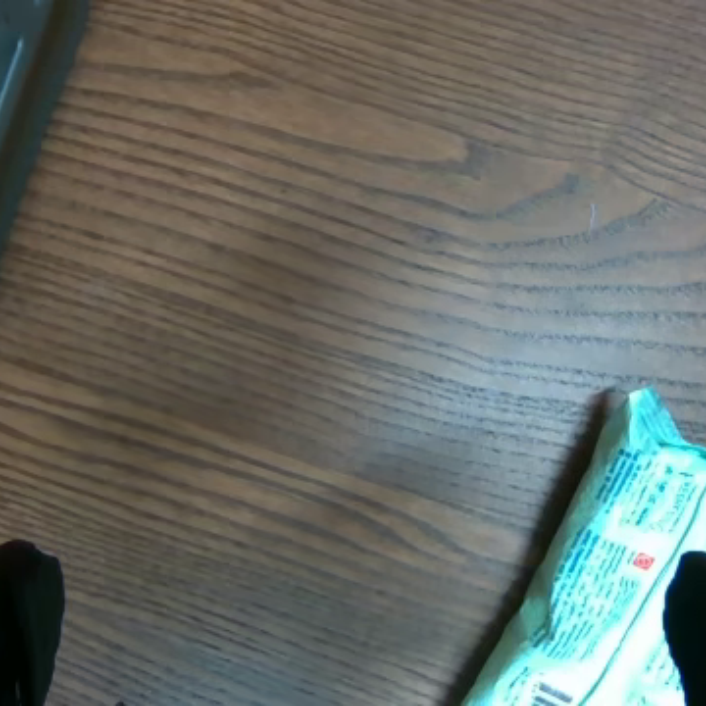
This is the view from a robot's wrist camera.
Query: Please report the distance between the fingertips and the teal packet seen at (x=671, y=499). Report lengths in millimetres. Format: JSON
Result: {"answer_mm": 127}
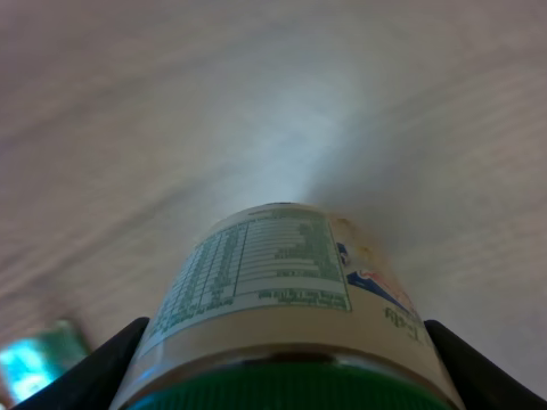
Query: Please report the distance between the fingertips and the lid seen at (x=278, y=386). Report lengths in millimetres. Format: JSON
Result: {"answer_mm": 41}
